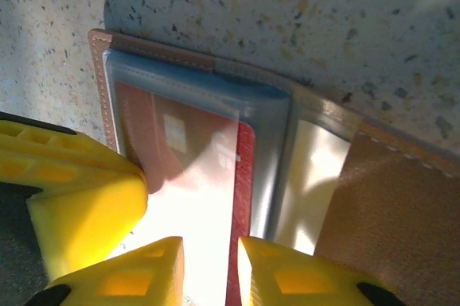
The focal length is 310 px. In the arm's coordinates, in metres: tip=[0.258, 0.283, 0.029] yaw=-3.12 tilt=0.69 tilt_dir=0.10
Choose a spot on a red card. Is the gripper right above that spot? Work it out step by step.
Red card: pixel (245, 181)
Going straight down, the gripper lands at: (226, 235)
Offset right in the image ≈ 0.006 m
Offset up in the image ≈ 0.024 m
Image right, in the arm's axes = (cos(yaw), sin(yaw)) = (cos(-3.12), sin(-3.12)) = (-1.000, -0.022)
Image up, in the arm's axes = (-sin(yaw), cos(yaw)) = (0.022, -1.000)
Move = offset right · image right + offset up · image up = 0.006 · (-1.000, -0.022) + 0.024 · (0.022, -1.000) = (-0.005, -0.024) m
New position = tip + move = (0.258, 0.283) + (-0.005, -0.024) = (0.253, 0.259) m
Distance to move = √((-0.005)² + (-0.024)²) = 0.025 m
Lined up (within 0.02 m)? 0.025 ≥ 0.02, so no
